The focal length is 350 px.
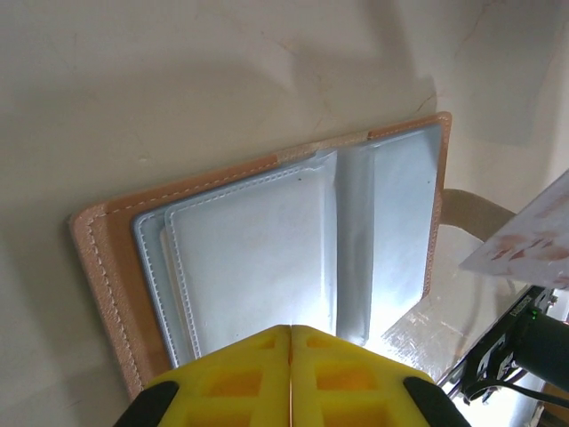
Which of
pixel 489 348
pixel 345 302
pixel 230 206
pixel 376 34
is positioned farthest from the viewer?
pixel 489 348

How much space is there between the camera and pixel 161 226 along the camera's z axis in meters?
0.09

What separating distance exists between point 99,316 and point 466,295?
0.827ft

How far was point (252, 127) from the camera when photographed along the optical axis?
0.10 metres

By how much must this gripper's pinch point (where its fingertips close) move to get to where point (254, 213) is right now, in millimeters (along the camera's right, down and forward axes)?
(-10, -35, 9)

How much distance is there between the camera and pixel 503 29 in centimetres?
17.8

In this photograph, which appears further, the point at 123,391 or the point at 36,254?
the point at 123,391

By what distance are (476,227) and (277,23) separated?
0.459 ft

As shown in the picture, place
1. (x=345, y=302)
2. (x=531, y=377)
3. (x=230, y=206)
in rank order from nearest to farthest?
1. (x=230, y=206)
2. (x=345, y=302)
3. (x=531, y=377)

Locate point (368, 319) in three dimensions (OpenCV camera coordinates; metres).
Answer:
(0.038, 0.049, 0.158)

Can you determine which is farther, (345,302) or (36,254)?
(345,302)

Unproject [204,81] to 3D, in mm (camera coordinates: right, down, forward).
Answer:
(-21, -34, 91)

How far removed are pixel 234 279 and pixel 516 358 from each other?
0.38 metres

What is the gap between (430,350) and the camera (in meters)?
0.25

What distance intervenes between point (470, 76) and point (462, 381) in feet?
0.93

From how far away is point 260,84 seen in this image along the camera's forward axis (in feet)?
0.33

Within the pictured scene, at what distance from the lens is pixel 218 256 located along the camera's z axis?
3.88 inches

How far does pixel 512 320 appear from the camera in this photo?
0.35 m

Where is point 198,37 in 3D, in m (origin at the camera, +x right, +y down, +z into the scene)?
(-0.022, -0.044, 0.087)

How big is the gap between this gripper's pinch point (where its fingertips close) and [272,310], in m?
0.03

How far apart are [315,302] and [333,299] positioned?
0.01m

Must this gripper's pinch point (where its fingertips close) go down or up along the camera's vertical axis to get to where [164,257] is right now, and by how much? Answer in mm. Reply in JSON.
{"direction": "up", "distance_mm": 23}

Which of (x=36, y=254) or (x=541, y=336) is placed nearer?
(x=36, y=254)

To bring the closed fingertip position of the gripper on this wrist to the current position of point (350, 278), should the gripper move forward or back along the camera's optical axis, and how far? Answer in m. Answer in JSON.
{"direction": "forward", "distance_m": 0.048}

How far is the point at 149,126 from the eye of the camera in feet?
0.28

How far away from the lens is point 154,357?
101 mm

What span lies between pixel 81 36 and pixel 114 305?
0.06 m
